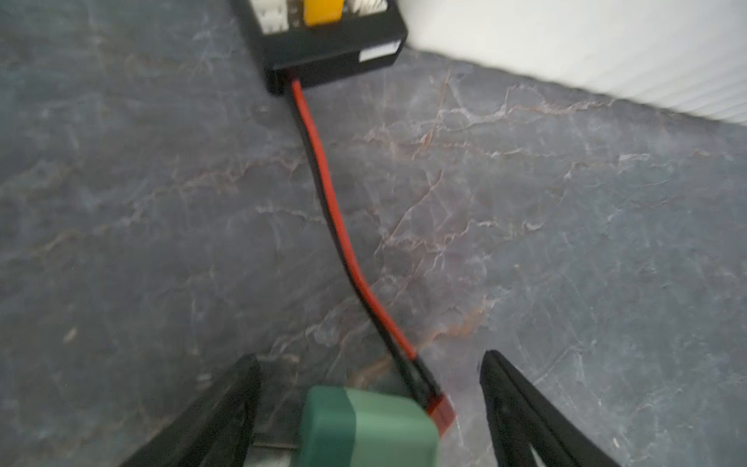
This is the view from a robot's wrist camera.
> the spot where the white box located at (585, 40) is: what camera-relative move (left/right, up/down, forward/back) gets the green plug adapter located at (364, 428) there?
105 mm right, 143 mm up, 40 mm forward
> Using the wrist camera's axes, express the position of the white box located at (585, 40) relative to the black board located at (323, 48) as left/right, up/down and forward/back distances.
122 mm right, 13 mm up, 15 mm forward
